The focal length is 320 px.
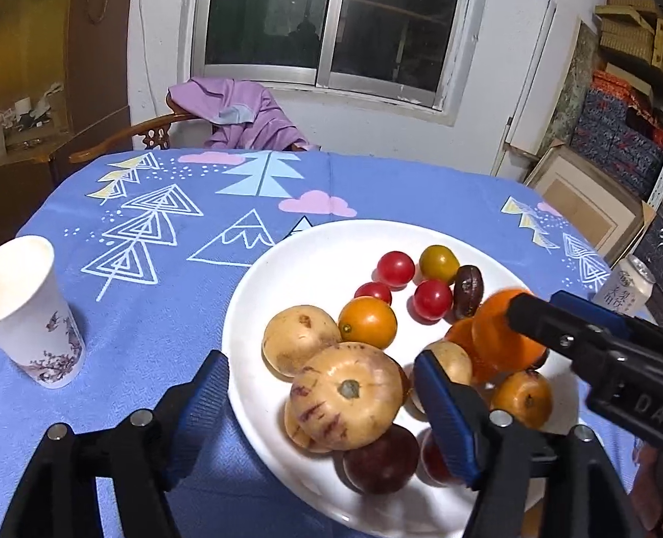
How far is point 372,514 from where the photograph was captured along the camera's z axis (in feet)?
0.36

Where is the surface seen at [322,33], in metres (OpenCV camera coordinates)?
(-0.029, -0.969, 1.026)

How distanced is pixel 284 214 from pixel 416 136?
1127 millimetres

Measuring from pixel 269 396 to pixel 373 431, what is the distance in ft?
0.23

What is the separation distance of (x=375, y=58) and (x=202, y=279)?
1.29 metres

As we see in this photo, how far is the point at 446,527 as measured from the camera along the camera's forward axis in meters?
0.10

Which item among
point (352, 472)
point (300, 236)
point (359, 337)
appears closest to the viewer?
point (352, 472)

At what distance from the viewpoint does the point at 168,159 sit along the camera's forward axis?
395 millimetres

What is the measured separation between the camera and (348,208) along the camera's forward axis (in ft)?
1.17

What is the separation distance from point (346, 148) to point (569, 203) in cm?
100.9

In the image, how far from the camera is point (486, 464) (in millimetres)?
60

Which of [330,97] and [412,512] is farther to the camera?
[330,97]

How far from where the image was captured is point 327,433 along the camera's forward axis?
113 millimetres

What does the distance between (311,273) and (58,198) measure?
361mm

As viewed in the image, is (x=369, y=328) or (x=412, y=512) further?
(x=369, y=328)

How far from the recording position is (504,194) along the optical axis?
1.625ft

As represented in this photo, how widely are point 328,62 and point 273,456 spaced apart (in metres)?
1.35

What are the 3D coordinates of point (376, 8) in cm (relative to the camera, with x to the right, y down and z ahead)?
(19.8, -107.5, 95.7)

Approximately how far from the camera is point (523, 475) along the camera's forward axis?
5.0 centimetres

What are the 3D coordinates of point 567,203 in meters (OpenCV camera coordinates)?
(1.015, -0.284, 1.047)

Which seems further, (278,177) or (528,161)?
(528,161)

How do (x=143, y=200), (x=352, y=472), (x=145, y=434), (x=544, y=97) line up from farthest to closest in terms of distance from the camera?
1. (x=544, y=97)
2. (x=143, y=200)
3. (x=352, y=472)
4. (x=145, y=434)

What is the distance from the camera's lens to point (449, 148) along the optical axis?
4.200ft
